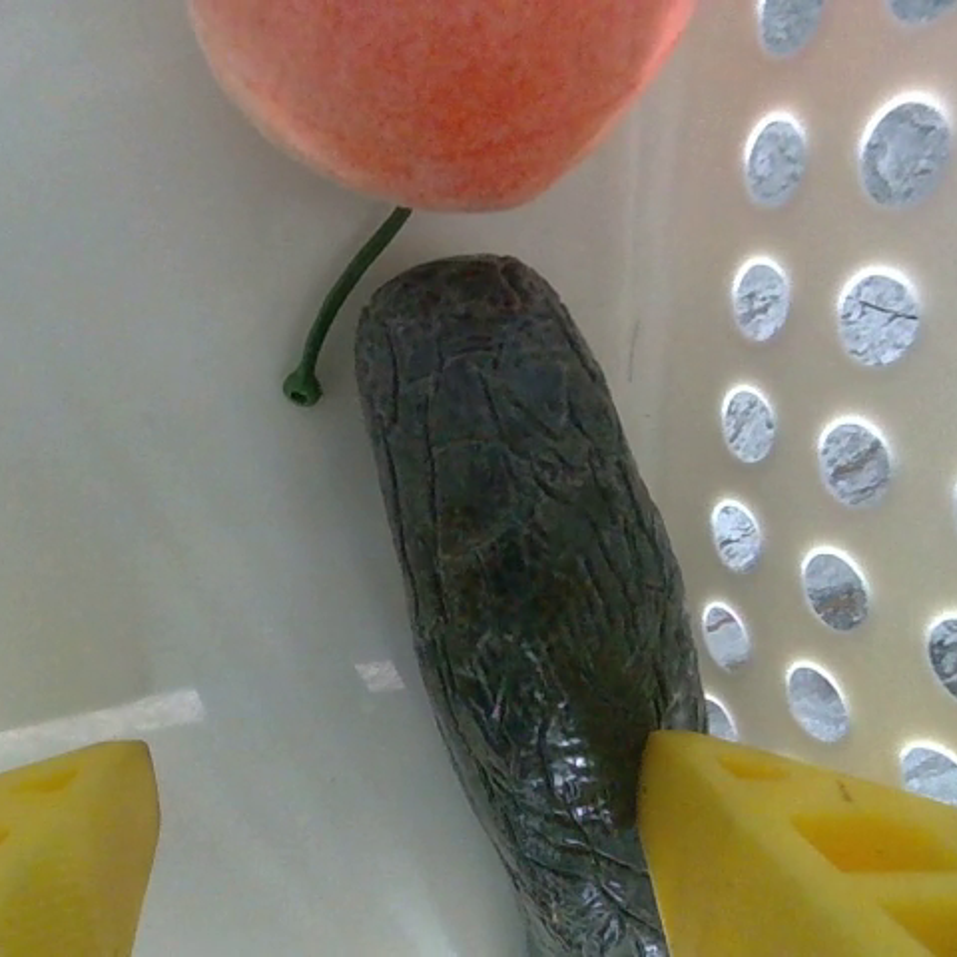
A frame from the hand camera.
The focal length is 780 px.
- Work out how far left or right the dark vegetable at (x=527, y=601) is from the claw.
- right by 1.3 cm
